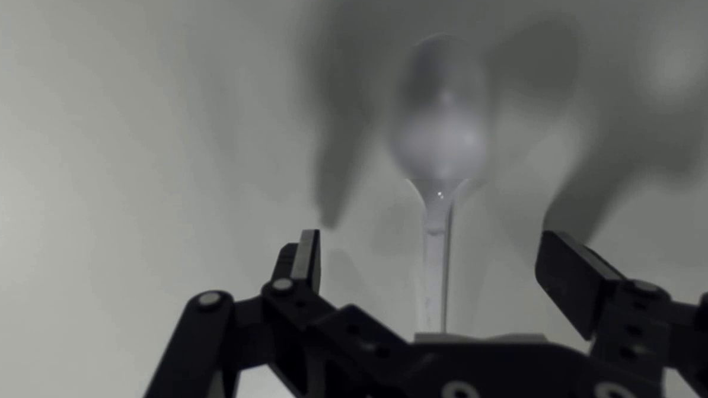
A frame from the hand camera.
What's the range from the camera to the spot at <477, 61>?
It's about 145 millimeters away.
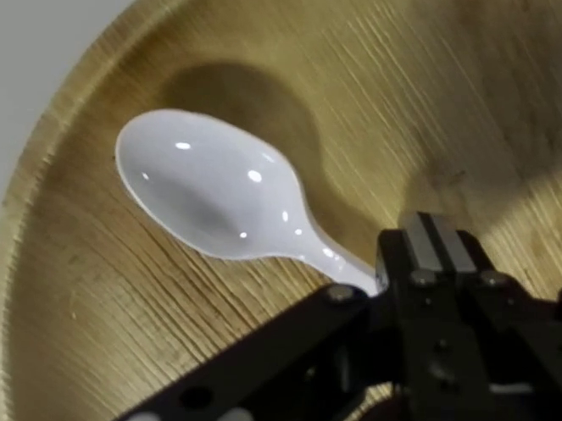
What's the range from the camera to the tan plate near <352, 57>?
It's about 170 millimeters away.
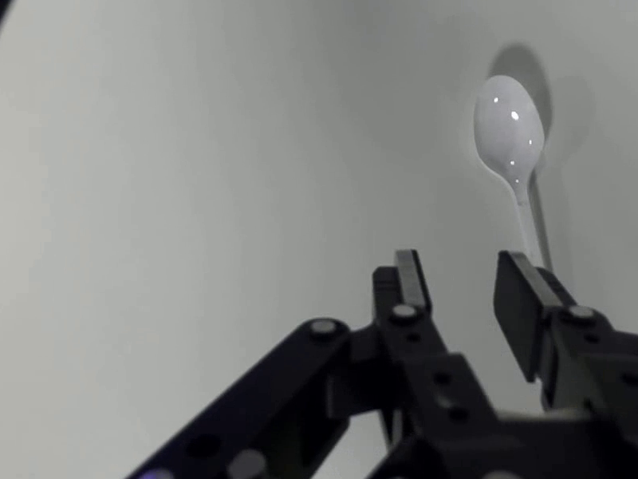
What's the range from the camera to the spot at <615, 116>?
It's about 280 millimeters away.
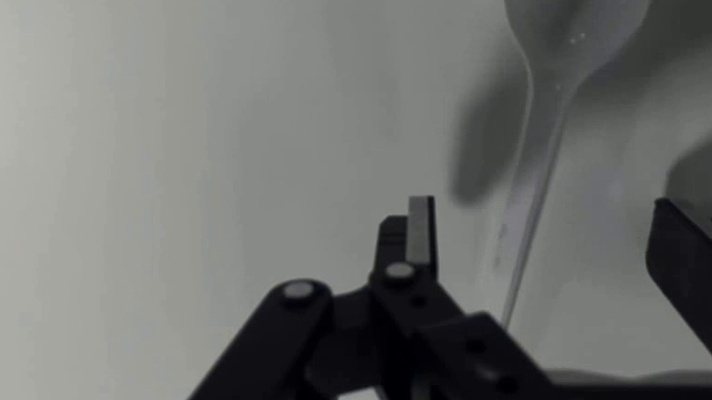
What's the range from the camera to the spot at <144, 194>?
It's about 211 millimeters away.
